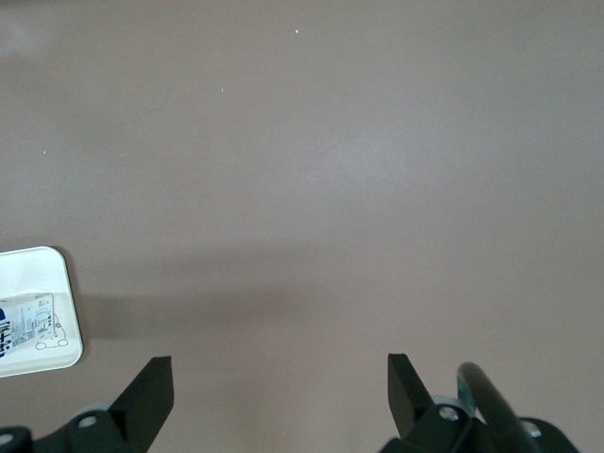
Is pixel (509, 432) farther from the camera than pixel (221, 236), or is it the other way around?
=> pixel (221, 236)
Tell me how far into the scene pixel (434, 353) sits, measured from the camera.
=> 643 millimetres
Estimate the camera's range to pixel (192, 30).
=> 599 millimetres
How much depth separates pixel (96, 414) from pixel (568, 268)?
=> 517 millimetres
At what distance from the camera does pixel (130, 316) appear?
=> 646 millimetres
